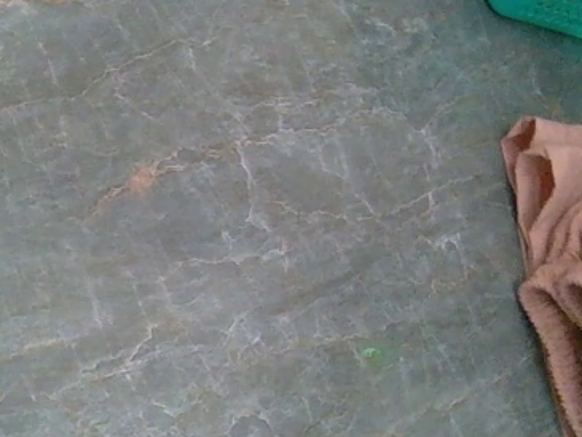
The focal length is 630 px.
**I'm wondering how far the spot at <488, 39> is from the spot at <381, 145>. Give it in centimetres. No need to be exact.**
16

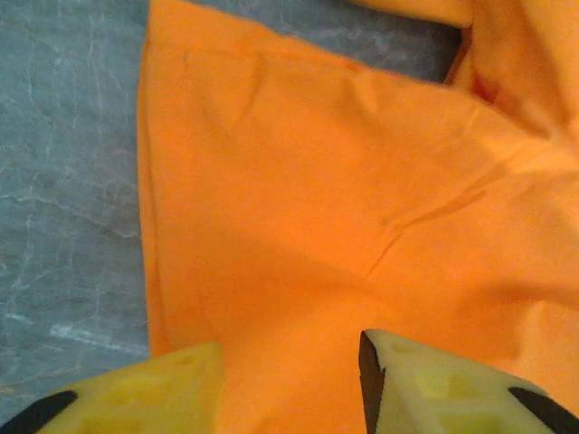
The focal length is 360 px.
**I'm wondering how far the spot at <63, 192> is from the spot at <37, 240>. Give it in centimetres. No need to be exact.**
3

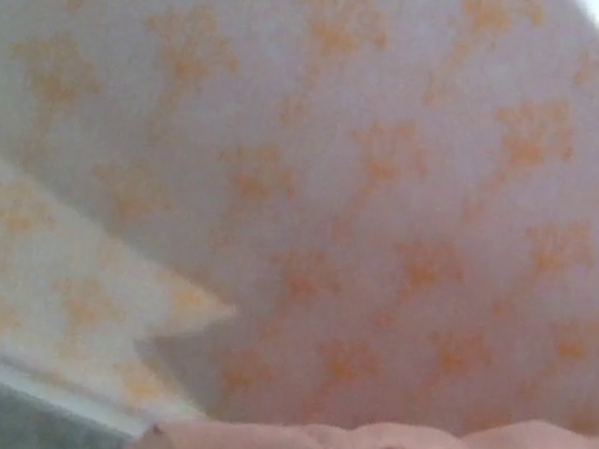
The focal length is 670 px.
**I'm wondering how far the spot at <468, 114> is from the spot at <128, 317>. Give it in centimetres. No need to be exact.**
32

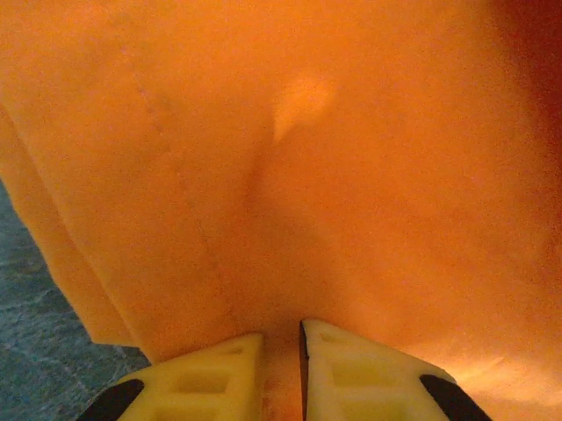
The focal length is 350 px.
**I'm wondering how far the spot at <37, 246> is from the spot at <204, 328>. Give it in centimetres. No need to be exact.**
4

